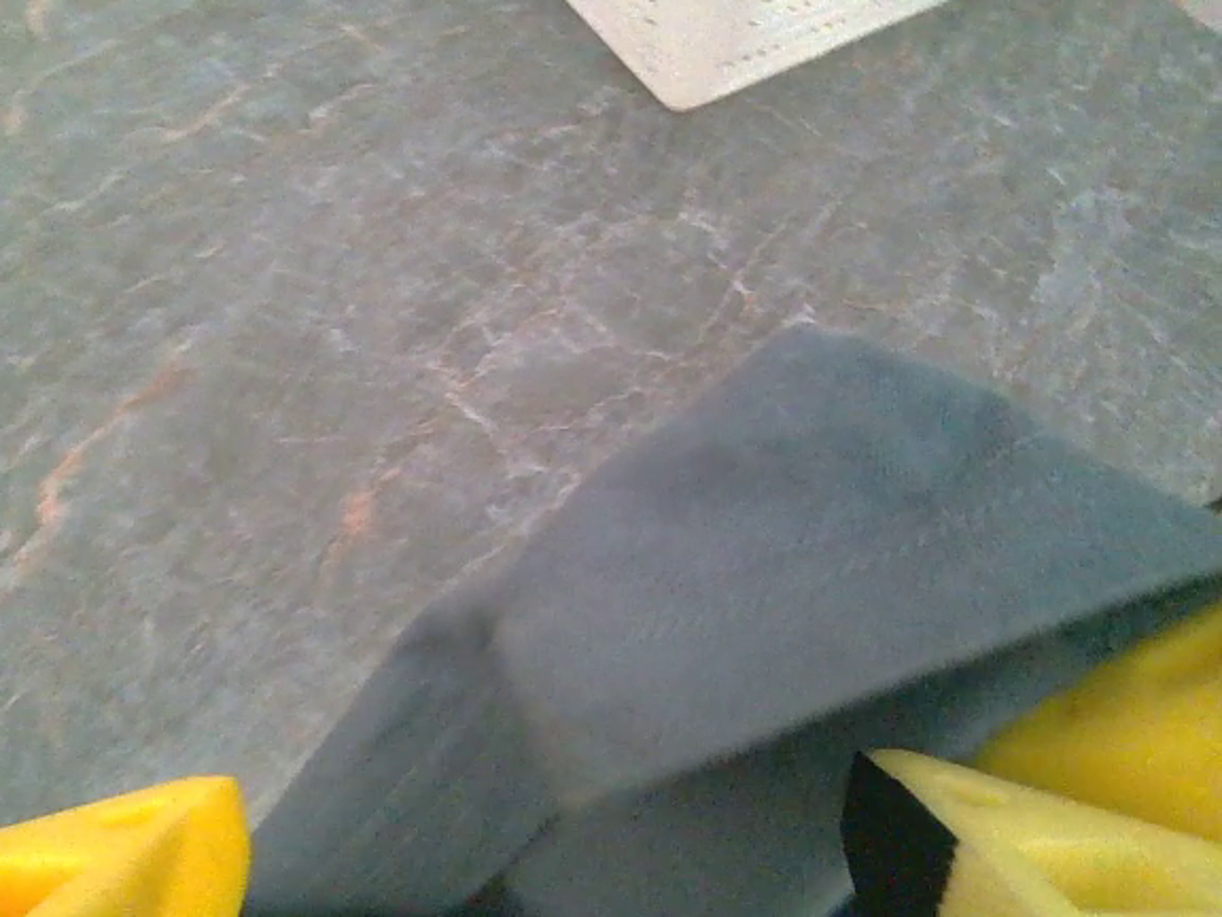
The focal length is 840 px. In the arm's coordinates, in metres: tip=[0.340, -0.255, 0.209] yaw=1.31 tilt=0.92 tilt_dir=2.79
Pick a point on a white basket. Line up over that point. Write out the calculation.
White basket: pixel (701, 37)
Where the gripper would land: (484, 862)
Error right in the picture ~ 0.084 m
Error up in the picture ~ 0.317 m
Picture right, in the arm's axes = (cos(yaw), sin(yaw)) = (cos(1.31), sin(1.31)) = (0.258, 0.966)
Picture up, in the arm's axes = (-sin(yaw), cos(yaw)) = (-0.966, 0.258)
Move = error right * picture right + error up * picture up = 0.084 * (0.258, 0.966) + 0.317 * (-0.966, 0.258) = (-0.285, 0.163) m
Goal = tip + move = (0.340, -0.255) + (-0.285, 0.163) = (0.055, -0.092) m
Length of the move = sqrt((-0.285)**2 + 0.163**2) = 0.328 m
Lined up to begin with (within 0.02 m)? 0.328 >= 0.02, so no
